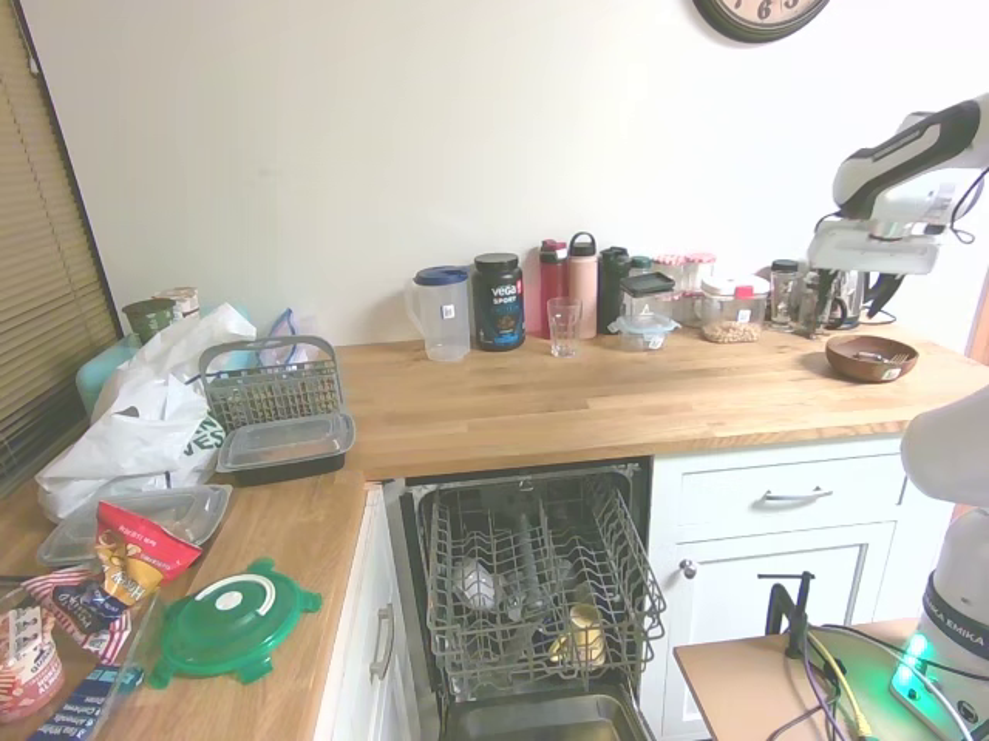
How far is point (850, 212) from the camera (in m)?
0.886
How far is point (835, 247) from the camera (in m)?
1.028
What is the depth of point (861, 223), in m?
1.004
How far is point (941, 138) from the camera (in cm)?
70.7
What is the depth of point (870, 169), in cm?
83.2
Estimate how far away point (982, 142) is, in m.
0.677
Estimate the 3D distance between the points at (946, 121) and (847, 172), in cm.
17.2
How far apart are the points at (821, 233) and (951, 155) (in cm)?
32.3
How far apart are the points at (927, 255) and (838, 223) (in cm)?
15.6
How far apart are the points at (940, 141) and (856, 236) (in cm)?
31.5
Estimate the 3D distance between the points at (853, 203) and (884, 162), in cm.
7.5
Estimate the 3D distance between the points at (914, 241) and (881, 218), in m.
0.166
